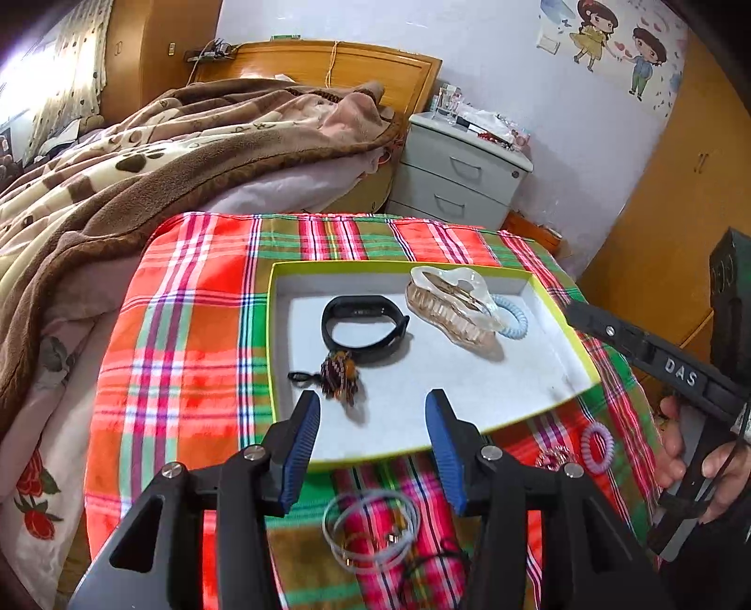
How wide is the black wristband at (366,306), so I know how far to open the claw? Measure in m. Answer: About 0.064m.
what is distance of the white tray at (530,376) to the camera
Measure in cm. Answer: The camera is 23.4cm from the white tray at (530,376).
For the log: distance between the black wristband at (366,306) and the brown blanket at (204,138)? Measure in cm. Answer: Estimated: 72.1cm.
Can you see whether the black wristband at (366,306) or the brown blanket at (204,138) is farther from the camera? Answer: The brown blanket is deeper.
